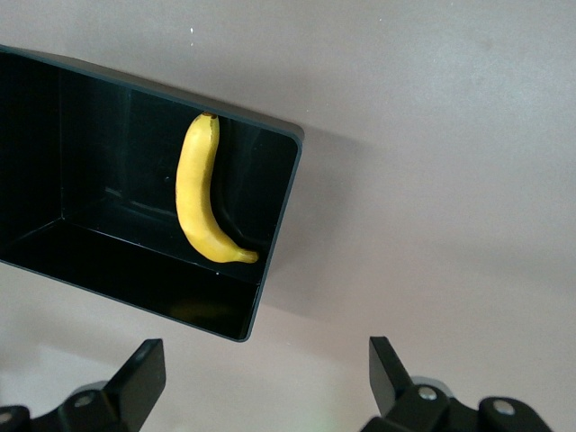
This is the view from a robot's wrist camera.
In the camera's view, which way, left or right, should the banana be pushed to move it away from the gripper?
Left.
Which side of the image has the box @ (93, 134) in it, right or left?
Left.
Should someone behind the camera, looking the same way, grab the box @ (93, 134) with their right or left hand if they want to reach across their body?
Right.
